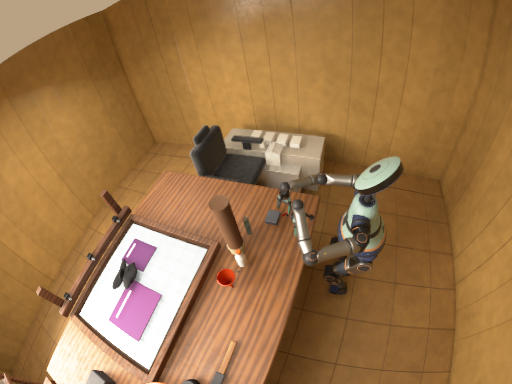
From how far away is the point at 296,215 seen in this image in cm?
120.1

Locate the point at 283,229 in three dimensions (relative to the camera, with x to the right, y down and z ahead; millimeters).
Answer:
(212, 289, 1781)

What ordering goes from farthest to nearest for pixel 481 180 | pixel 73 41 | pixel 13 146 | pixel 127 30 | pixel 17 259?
1. pixel 127 30
2. pixel 73 41
3. pixel 17 259
4. pixel 13 146
5. pixel 481 180

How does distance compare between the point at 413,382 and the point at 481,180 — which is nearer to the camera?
the point at 413,382

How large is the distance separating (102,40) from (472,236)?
217.75 inches

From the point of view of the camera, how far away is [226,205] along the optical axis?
1298mm

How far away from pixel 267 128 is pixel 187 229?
1.990 m

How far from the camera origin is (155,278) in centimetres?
157.2

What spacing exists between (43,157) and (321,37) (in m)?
3.760

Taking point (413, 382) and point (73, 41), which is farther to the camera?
point (73, 41)

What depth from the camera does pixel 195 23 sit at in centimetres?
233.0

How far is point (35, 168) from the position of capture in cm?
211.2

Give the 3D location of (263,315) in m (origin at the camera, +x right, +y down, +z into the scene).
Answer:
(0.048, 0.793, 1.359)

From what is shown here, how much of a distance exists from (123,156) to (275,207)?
311.9cm

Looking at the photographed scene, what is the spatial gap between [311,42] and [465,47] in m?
1.760

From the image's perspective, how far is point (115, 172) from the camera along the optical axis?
11.590 feet

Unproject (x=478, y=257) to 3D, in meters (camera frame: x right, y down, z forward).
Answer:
(2.163, 0.637, 1.477)

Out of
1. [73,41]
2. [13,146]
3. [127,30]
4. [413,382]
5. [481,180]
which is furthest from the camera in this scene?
[127,30]

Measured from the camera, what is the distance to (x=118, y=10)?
2.315 metres

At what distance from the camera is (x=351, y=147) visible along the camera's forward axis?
3003 mm

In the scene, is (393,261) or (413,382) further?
(393,261)

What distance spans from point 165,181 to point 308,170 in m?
1.638

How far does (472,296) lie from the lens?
138.9cm
